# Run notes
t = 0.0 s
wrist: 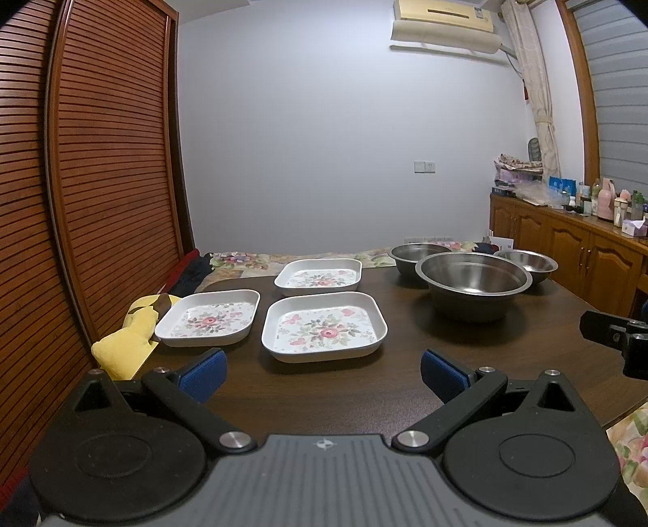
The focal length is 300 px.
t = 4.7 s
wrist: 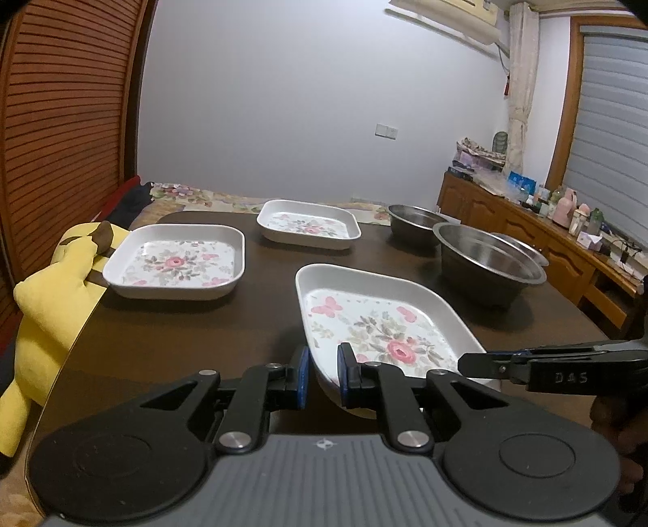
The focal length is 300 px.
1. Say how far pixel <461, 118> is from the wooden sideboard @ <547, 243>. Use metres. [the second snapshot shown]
1.39m.
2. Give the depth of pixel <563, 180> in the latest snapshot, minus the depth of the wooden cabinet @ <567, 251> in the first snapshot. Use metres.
0.25m.
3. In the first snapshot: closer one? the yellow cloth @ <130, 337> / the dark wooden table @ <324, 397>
The dark wooden table.
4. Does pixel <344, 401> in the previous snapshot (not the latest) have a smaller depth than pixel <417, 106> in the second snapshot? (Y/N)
Y.
